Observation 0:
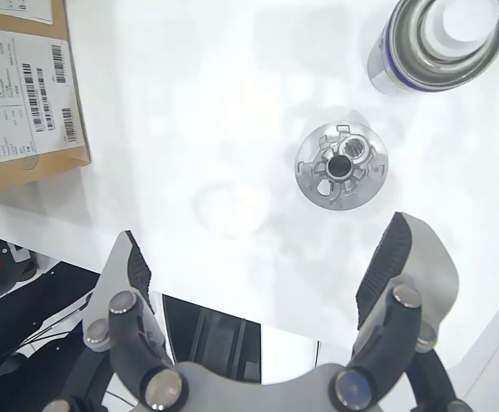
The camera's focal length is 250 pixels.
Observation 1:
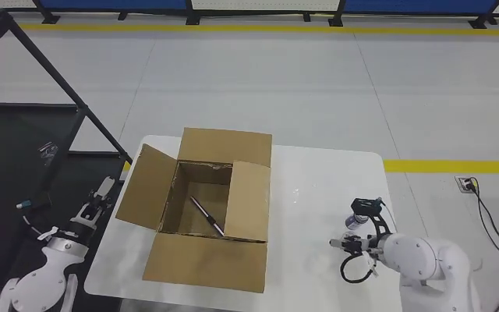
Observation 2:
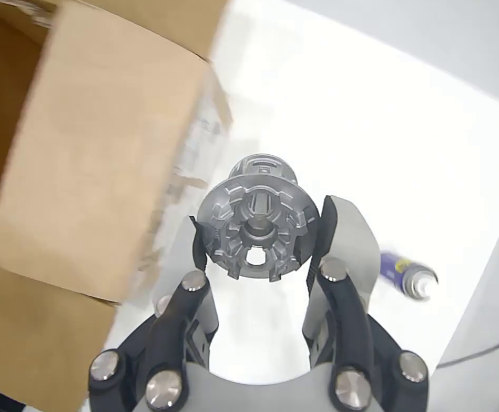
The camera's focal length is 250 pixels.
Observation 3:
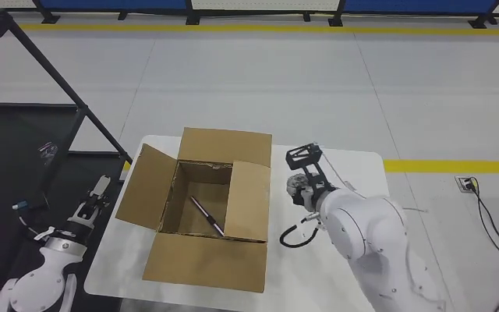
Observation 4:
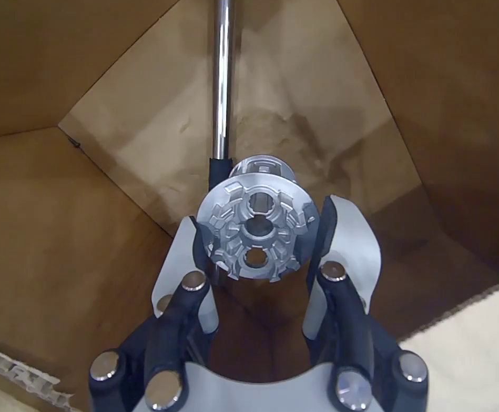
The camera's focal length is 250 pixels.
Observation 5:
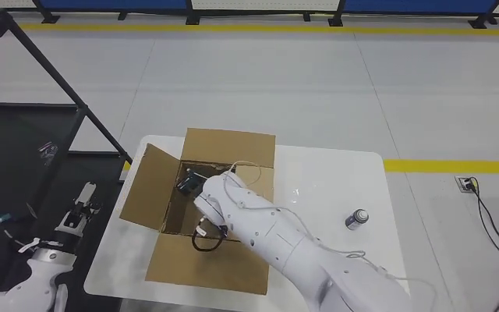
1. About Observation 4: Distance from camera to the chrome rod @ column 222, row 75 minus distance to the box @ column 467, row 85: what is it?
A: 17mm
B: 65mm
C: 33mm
B
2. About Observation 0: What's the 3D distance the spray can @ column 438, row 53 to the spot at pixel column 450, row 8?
16mm
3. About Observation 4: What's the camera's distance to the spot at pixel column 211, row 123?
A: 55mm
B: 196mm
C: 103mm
B
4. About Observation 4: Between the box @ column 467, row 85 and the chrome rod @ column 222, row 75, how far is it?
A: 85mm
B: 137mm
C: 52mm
B
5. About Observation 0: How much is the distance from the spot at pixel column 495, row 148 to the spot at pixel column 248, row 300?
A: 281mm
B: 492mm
A
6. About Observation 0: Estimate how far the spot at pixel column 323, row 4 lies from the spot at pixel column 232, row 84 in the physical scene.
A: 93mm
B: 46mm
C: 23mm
A
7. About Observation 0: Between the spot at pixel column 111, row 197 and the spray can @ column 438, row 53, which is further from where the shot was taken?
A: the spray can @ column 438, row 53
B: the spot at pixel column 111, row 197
B
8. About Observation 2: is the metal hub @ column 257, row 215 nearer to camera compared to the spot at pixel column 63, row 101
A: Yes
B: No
A
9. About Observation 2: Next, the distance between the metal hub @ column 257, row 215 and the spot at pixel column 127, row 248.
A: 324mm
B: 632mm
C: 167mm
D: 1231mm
C
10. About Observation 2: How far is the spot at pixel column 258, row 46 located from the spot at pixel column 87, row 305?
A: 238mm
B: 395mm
B
